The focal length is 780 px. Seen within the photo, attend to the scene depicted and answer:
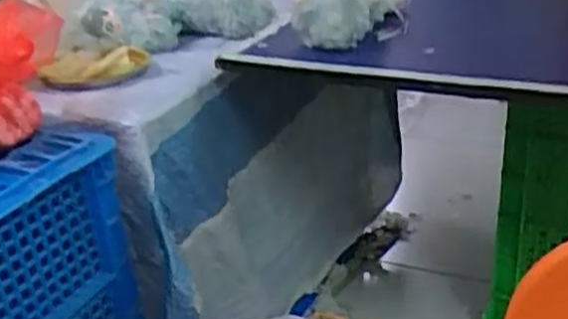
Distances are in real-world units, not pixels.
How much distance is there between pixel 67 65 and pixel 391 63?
39.0 cm

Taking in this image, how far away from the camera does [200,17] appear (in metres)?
1.05

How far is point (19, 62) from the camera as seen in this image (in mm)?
780

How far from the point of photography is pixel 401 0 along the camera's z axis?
3.361 feet

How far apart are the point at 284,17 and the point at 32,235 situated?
1.316ft

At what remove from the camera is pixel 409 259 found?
1506mm

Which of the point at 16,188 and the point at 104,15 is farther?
the point at 104,15

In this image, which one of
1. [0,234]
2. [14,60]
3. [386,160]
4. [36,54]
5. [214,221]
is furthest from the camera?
[386,160]

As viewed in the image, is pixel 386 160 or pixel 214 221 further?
pixel 386 160

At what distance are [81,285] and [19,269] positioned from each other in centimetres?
8.9

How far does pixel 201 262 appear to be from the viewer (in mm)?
922

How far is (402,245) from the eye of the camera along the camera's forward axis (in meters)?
1.52

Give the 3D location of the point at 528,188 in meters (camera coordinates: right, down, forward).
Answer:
(0.371, 0.044, 1.172)

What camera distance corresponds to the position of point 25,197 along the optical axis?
2.344 ft

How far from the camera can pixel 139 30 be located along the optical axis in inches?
39.61

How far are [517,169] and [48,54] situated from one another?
2.220 ft

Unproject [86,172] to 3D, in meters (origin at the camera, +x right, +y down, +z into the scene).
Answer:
(-0.196, 0.014, 0.776)

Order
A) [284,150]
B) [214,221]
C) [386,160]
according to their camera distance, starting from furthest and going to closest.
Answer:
[386,160], [284,150], [214,221]

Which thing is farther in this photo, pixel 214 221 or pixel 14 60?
pixel 214 221

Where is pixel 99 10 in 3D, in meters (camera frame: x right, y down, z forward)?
(-0.234, -0.187, 1.015)

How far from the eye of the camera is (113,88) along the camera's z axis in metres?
0.88

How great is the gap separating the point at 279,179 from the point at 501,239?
41.7 cm

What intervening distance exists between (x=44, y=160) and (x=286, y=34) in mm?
329
